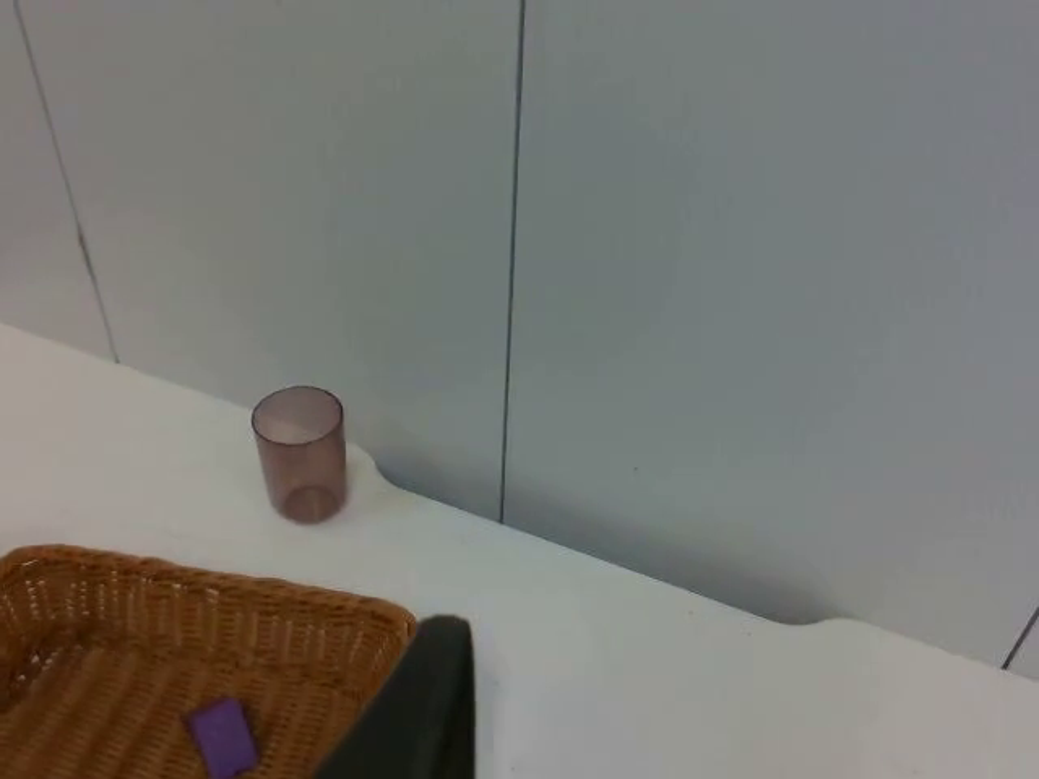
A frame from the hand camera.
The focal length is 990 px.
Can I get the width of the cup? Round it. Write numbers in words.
seven centimetres
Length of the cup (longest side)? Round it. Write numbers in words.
eleven centimetres
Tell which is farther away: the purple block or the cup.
the cup
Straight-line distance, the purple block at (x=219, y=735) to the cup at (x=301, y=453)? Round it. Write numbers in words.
twenty-two centimetres
